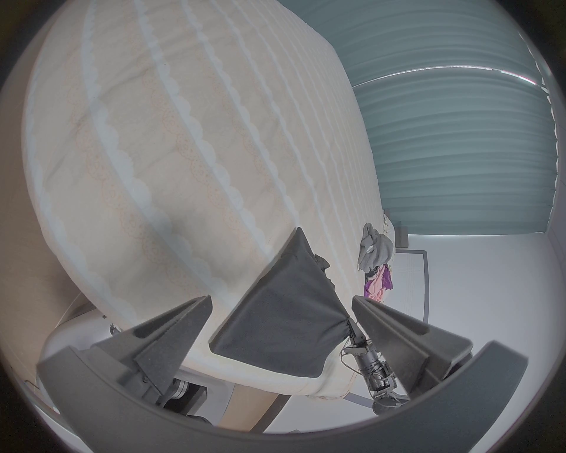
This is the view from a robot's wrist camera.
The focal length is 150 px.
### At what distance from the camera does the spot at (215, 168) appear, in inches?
5.8 inches

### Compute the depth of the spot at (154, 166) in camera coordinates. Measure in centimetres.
10.1 centimetres

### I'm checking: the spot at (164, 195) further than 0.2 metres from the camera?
no

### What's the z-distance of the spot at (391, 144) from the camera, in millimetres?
1153 millimetres

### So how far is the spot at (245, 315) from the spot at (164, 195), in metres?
0.149 metres

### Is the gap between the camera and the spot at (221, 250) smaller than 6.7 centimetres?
no

